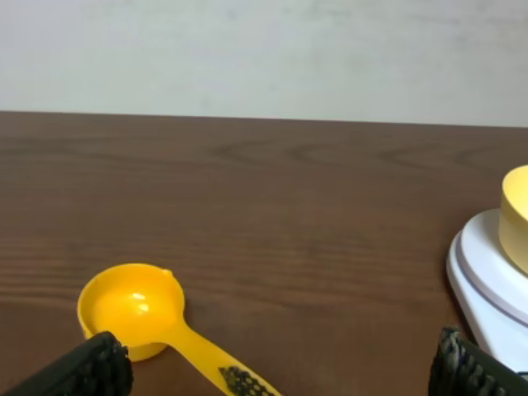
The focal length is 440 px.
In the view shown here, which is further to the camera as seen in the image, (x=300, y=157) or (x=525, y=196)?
(x=300, y=157)

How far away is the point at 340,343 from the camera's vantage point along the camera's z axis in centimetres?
29.7

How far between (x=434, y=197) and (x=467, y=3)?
0.854 feet

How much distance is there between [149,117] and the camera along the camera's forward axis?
23.94 inches

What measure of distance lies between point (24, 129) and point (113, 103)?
114 mm

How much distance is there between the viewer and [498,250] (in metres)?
0.323

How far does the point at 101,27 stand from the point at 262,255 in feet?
1.213

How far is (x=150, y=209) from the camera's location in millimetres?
426

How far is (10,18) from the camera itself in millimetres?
546

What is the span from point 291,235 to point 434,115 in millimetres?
340

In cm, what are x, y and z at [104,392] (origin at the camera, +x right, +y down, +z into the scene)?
(-3.2, 3.9, 9.0)

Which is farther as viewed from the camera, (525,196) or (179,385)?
(525,196)

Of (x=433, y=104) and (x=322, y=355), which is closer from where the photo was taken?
(x=322, y=355)

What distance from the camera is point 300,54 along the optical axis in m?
0.568

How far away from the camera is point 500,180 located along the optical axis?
0.493 meters

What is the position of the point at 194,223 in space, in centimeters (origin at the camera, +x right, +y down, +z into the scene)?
(-6.3, 2.3, 40.8)

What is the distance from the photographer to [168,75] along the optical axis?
58.4cm
